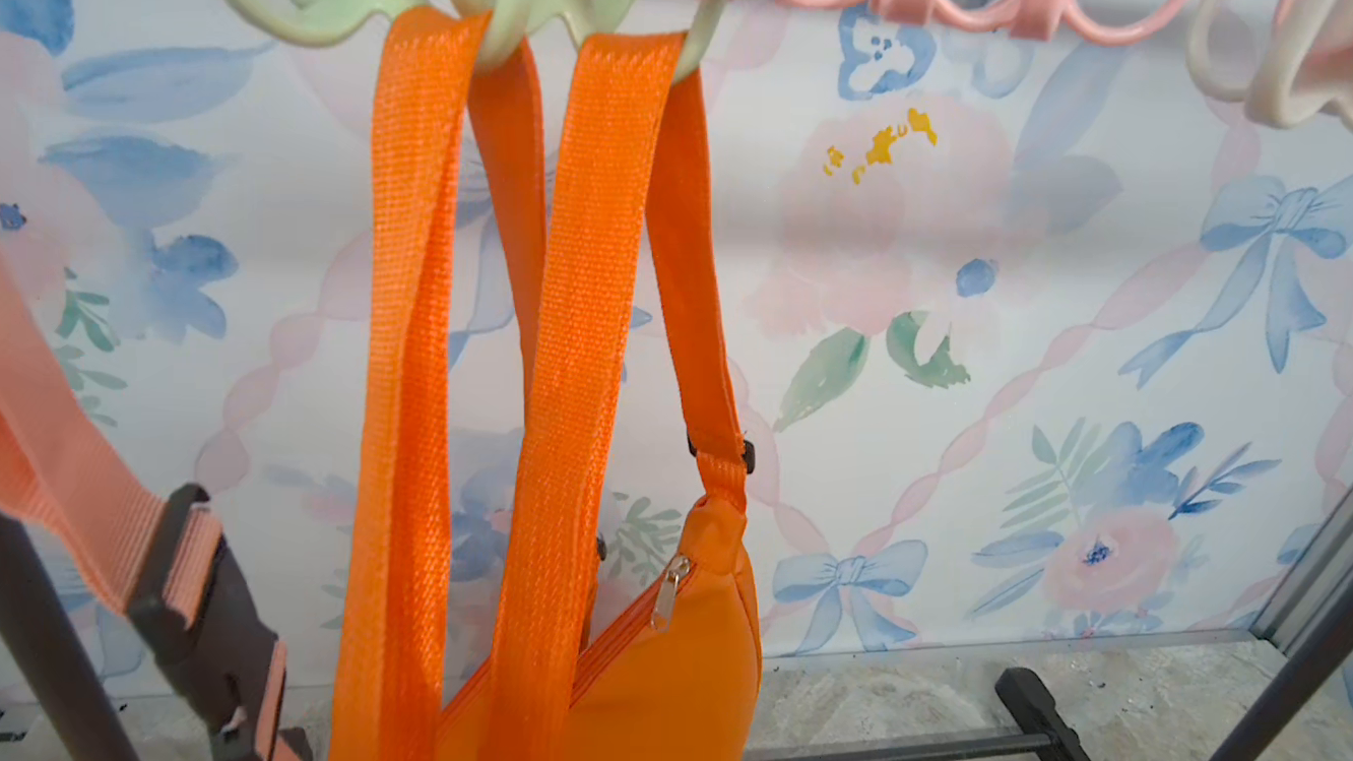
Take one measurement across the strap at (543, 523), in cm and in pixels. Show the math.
Real span: about 2.0 cm
Endpoints: (513, 519), (595, 532)
Span in the image = sqrt((595 - 513)^2 + (532 - 519)^2) = 83 px
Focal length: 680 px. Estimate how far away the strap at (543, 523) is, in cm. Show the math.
Distance from the camera = focal length * real span / span in the image = 680 * 2.0 / 83 = 16.4 cm
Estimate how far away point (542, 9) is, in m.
0.15
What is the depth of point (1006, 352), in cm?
51.7
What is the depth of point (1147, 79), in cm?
43.2
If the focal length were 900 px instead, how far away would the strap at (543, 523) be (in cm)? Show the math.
Distance from the camera = focal length * real span / span in the image = 900 * 2.0 / 83 = 21.7 cm
